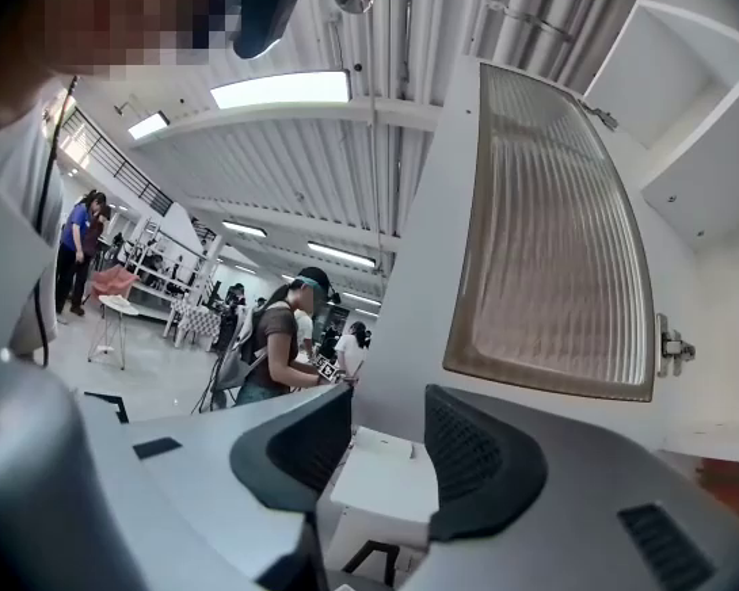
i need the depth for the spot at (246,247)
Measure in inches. 164.9in
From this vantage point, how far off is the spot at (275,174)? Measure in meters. 2.333m
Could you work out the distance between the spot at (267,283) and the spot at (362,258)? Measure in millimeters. 2489mm
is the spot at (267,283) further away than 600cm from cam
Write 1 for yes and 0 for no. 0
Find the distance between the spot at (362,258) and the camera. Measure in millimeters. 3243mm
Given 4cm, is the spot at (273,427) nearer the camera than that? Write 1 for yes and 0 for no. 0
